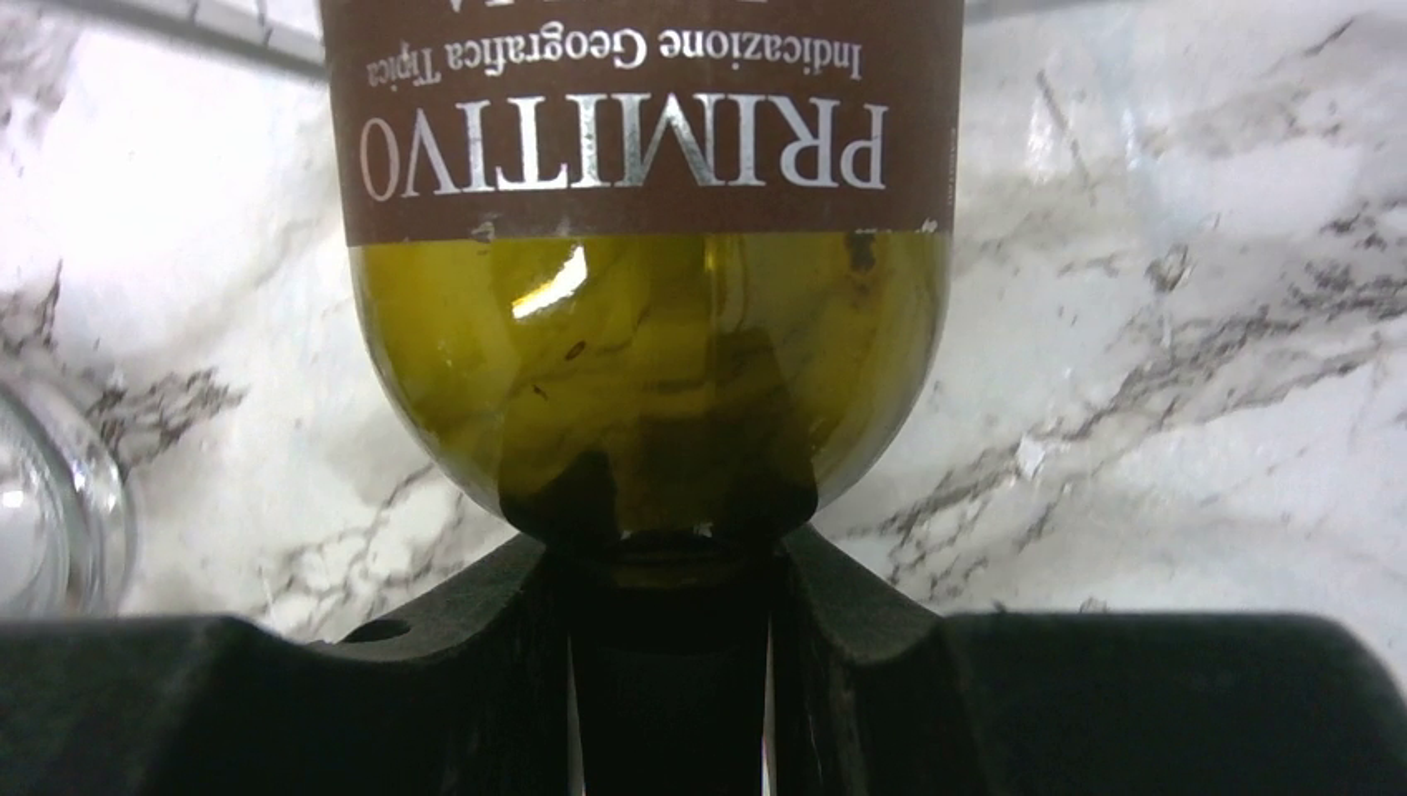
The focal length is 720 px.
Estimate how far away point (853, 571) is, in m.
0.096
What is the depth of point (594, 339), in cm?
7.4
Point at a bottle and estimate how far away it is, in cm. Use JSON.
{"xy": [647, 173], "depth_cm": 7.0}
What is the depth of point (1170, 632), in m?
0.034
